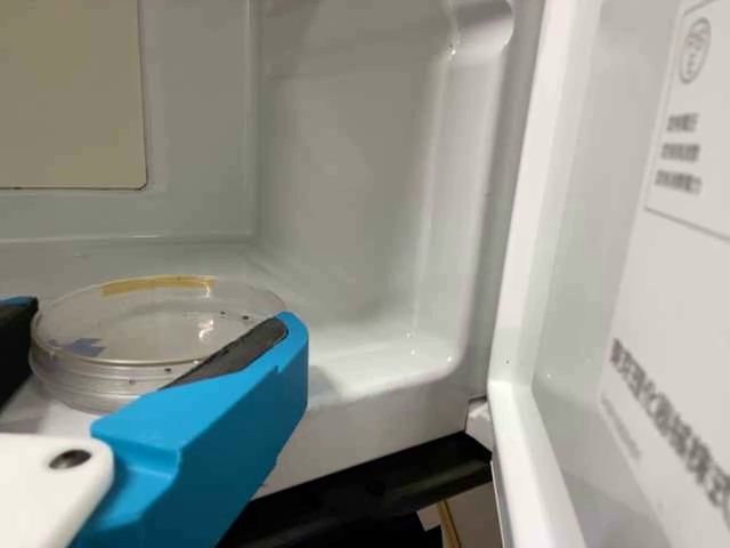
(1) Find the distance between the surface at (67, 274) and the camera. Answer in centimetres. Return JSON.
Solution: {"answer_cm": 30.6}
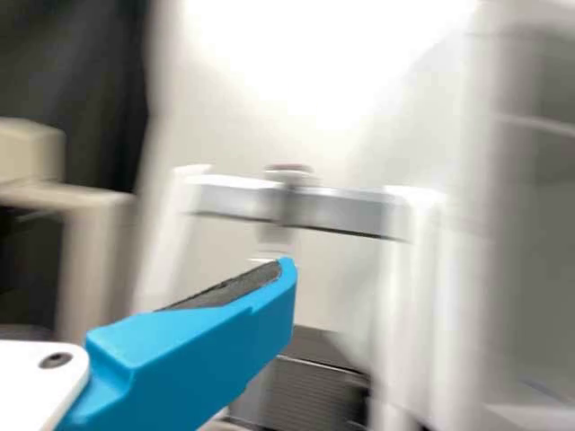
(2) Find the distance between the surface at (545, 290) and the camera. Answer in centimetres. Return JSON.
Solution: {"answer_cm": 57.3}
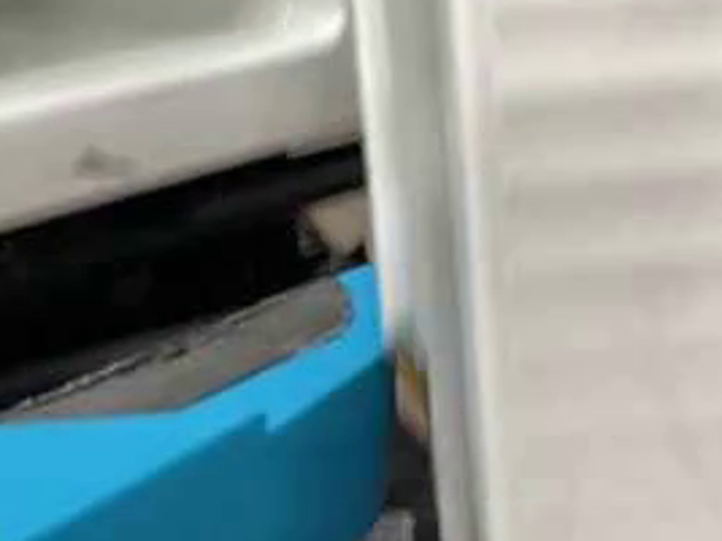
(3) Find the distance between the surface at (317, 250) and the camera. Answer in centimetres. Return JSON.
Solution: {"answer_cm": 40.8}
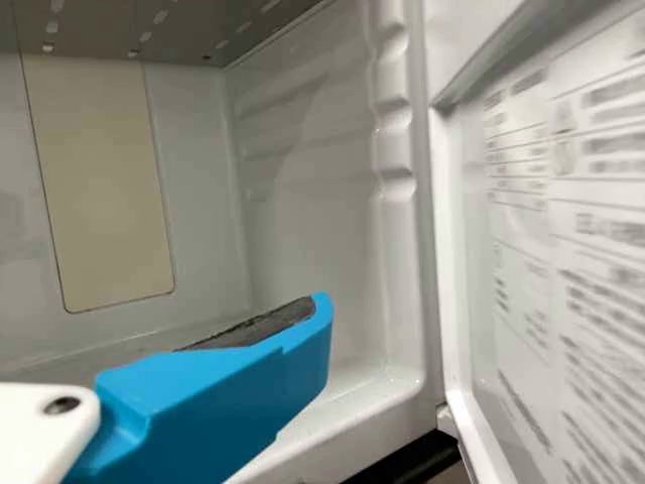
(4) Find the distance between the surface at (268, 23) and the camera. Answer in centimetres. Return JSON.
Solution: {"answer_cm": 35.1}
